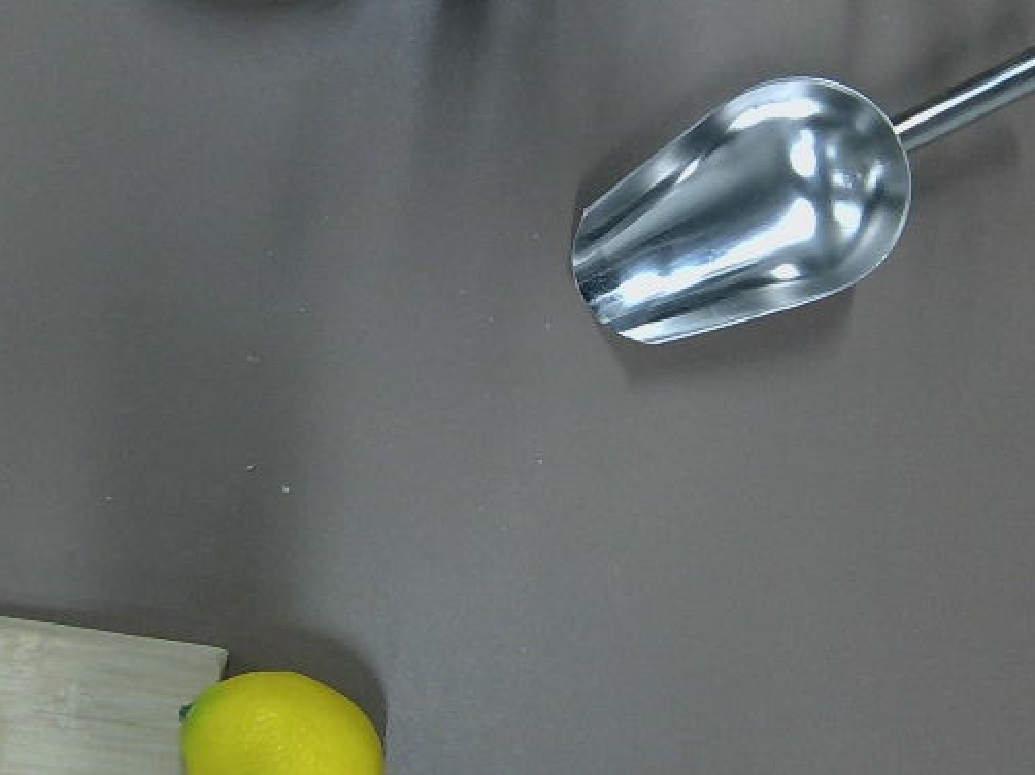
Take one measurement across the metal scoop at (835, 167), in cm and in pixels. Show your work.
Physical size ≈ 8.9 cm
Edge pixels: (802, 78), (874, 269)
Apparent size = √((874 - 802)² + (269 - 78)²) = 204 px
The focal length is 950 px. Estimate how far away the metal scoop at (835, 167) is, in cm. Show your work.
Distance from the camera = focal length × physical size / apparent size = 950 × 8.9 / 204 = 41.4 cm
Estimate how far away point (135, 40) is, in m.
0.445
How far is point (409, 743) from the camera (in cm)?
43.2
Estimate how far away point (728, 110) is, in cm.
42.1
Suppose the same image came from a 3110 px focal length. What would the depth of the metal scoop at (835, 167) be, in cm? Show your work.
Distance from the camera = focal length × physical size / apparent size = 3110 × 8.9 / 204 = 135.7 cm
